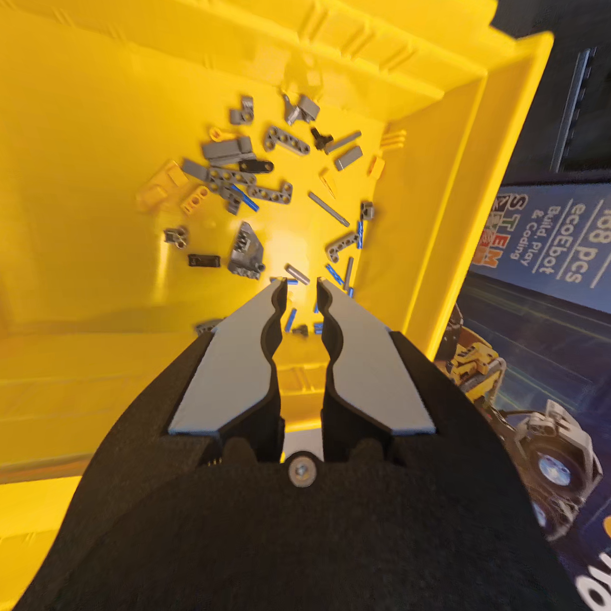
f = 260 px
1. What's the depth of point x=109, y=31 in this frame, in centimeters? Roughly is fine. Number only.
13
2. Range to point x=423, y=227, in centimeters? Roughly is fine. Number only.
17
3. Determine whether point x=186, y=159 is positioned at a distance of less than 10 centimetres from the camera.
No
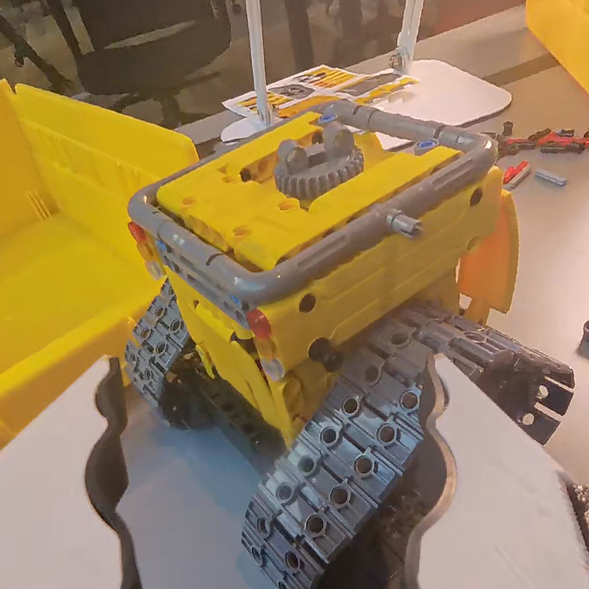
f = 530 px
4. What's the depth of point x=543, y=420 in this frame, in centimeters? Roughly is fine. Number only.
17
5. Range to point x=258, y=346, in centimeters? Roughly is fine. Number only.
15
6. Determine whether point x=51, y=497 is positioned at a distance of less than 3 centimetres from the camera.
No
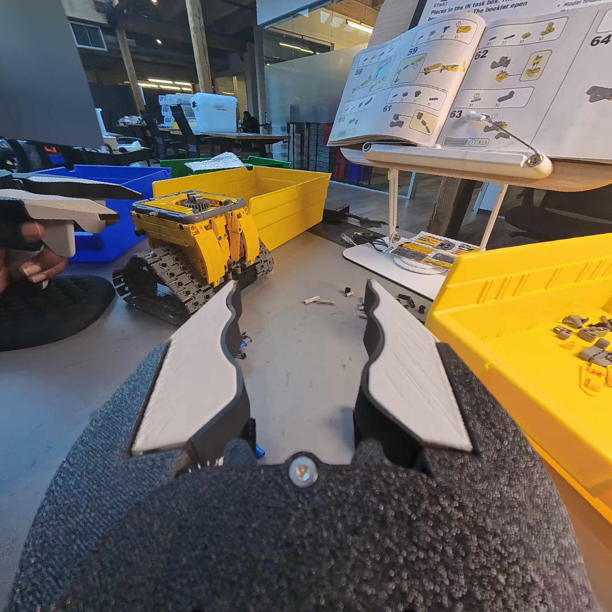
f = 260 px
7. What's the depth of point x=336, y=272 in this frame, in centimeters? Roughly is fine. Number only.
41
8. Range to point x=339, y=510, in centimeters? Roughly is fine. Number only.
5
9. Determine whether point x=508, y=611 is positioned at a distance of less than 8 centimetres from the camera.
Yes
